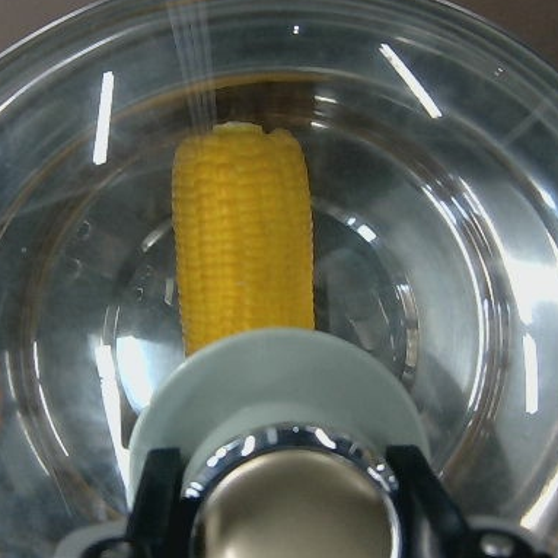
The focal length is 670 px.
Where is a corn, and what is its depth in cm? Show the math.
Pixel: (244, 236)
Edges: (175, 239), (311, 233)
Span in the image = sqrt((311 - 175)^2 + (239 - 233)^2) = 136 px
Actual span: about 5.0 cm
Distance from the camera = focal length * actual span / span in the image = 670 * 5.0 / 136 = 24.6 cm
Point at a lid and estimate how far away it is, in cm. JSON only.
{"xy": [491, 251], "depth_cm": 25.8}
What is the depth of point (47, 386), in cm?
25.8
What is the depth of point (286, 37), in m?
0.196
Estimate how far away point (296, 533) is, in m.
0.131
